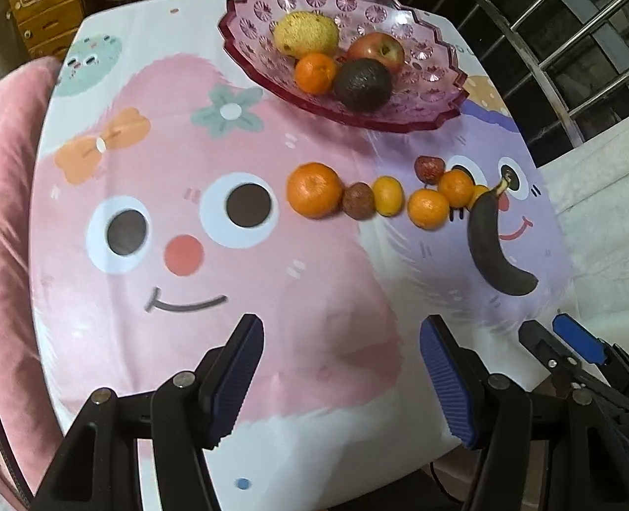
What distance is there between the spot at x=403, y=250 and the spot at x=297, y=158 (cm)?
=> 13.3 cm
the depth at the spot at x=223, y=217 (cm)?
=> 24.8 cm
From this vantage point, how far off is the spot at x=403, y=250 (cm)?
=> 28.2 cm
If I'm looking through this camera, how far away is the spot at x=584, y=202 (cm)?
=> 31.6 cm
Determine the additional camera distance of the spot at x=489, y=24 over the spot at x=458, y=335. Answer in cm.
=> 17.0 cm
